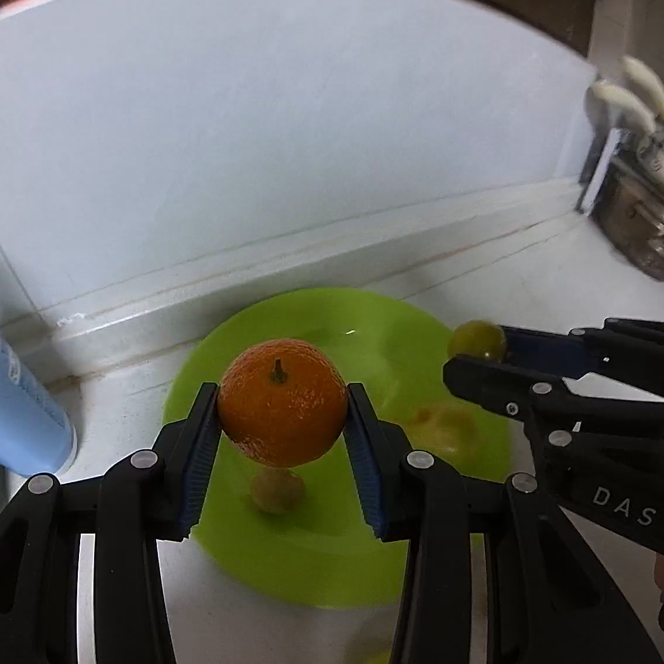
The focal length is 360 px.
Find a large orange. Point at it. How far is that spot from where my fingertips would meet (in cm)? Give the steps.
Where the fingertips would meet: pixel (280, 395), depth ≈ 13.1 cm
Large orange: pixel (284, 395), depth ≈ 9.3 cm
Forward = object depth − fingertip depth = 9.3 − 13.1 = -3.8 cm
Right of the fingertips ≈ 0.1 cm
Down from the fingertips ≈ -1.0 cm
Distance = √(forward² + right² + down²) = √((-3.8)² + 0.1² + (-1.0)²) = 3.9 cm
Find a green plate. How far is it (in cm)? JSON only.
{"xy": [316, 554], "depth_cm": 15.7}
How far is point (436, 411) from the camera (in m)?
0.174
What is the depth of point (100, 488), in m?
0.064
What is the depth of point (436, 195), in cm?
30.2
